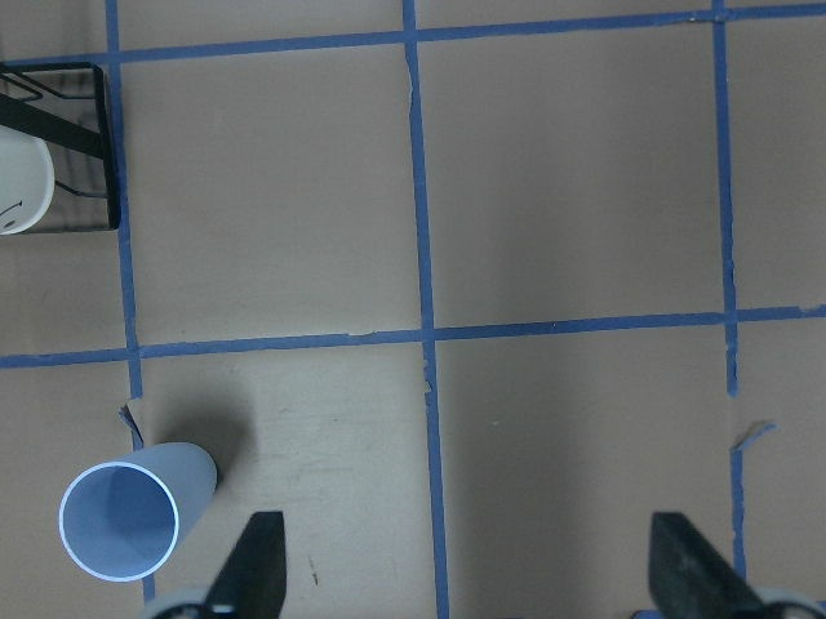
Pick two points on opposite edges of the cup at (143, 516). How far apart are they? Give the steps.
Actual size ≈ 7.8 cm
Edge pixels: (122, 457), (160, 565)
Size in pixels = √((160 − 122)² + (565 − 457)²) = 114 px
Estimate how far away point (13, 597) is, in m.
0.498
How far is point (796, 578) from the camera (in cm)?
48.0
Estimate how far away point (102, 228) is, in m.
0.479
